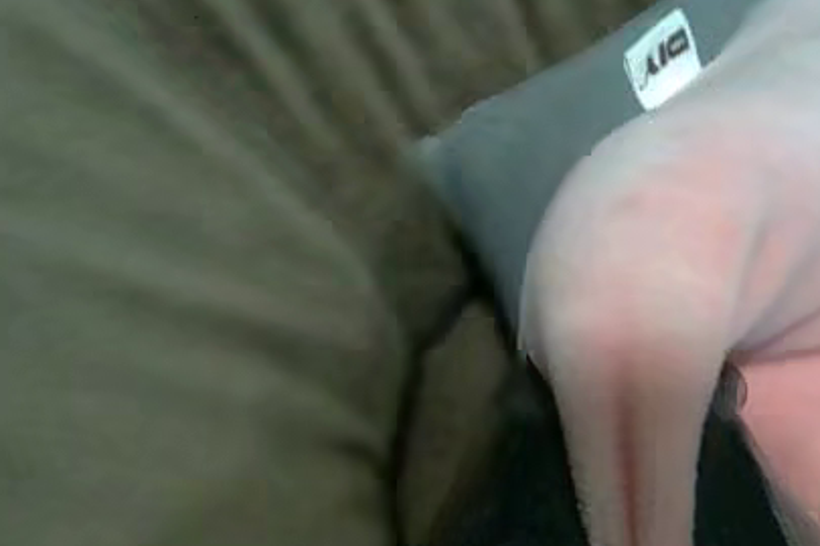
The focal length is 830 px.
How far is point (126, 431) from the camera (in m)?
0.25
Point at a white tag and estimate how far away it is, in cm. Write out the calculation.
Pixel: (663, 57)
Endpoints: (632, 85), (692, 37)
Size in pixels = √((692 - 632)² + (85 - 37)²) = 77 px
Physical size ≈ 3.0 cm
Depth = focal length · physical size / size in pixels = 830 · 3.0 / 77 = 32.3 cm
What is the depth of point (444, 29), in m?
0.42
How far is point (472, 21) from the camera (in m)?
0.43
